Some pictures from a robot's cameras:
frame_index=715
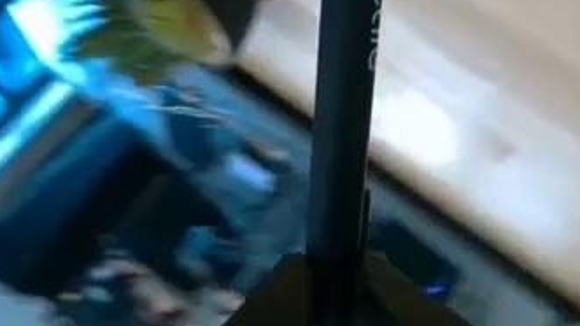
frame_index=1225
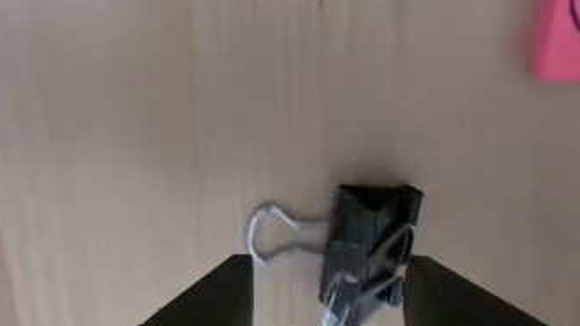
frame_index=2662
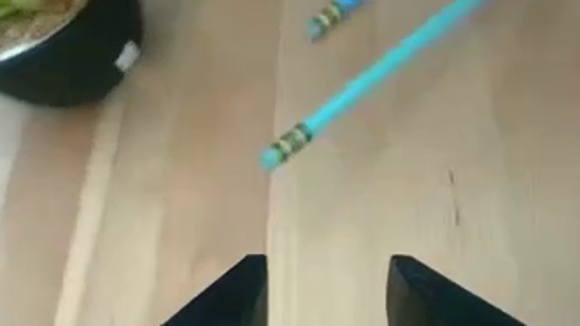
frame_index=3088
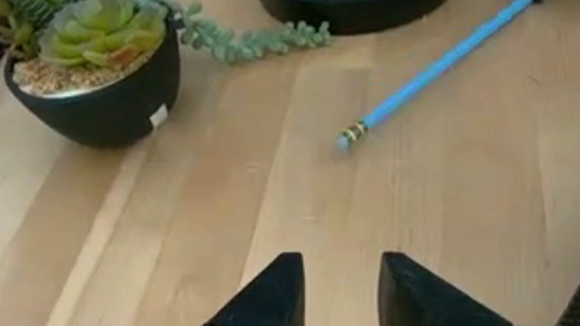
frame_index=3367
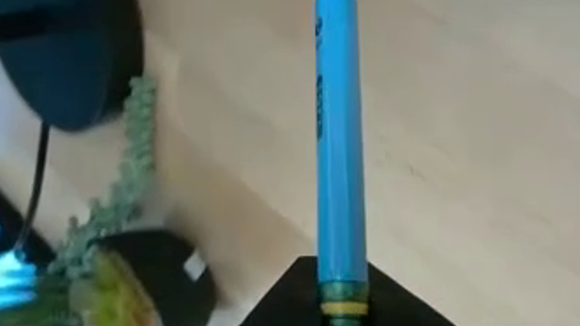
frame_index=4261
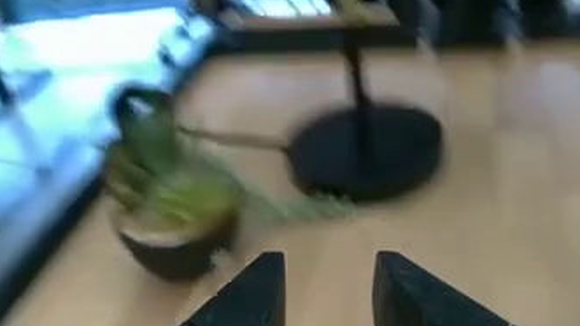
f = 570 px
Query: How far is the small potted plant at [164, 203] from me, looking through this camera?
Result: 0.42 metres
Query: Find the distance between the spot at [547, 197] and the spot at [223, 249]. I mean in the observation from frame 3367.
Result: 0.21 metres
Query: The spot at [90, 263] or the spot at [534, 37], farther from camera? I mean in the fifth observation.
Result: The spot at [90, 263]
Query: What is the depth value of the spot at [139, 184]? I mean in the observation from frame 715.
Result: 3.81 metres
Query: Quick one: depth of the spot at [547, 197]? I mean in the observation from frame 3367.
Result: 0.22 metres
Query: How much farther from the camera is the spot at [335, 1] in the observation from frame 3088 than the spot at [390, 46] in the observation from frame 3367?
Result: 0.13 metres
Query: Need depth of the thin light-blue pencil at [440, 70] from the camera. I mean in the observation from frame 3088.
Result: 0.35 metres
